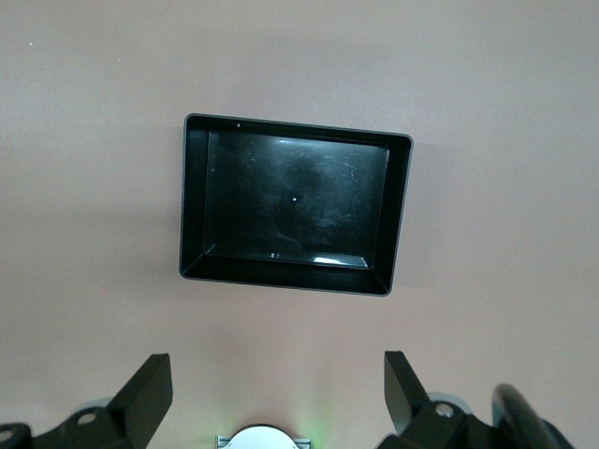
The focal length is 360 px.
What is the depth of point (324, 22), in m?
0.564
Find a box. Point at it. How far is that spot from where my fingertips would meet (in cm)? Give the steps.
Where the fingertips would meet: at (278, 357), depth ≈ 16.4 cm
Box: at (291, 215), depth ≈ 62.7 cm
Ahead = object depth - fingertip depth = 62.7 - 16.4 = 46.3 cm
Right of the fingertips ≈ -0.7 cm
Down from the fingertips ≈ -7.8 cm
Straight-line distance = √(ahead² + right² + down²) = √(46.3² + (-0.7)² + (-7.8)²) = 47.0 cm
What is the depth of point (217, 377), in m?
0.690
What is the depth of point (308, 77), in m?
0.582
